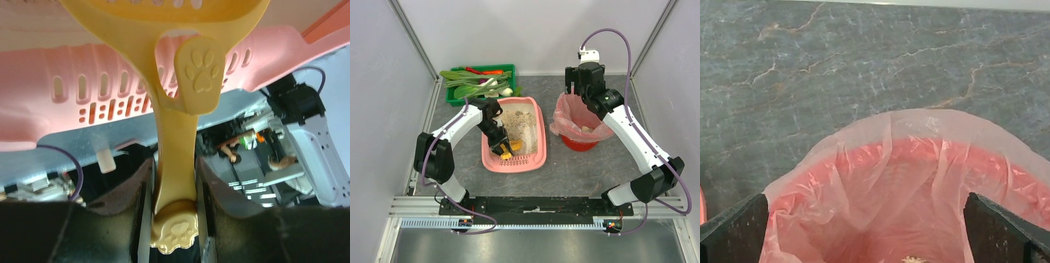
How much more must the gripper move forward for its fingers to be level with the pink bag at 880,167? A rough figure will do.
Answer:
Still 0.07 meters.
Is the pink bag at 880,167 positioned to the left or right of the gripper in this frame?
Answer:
Right, I think.
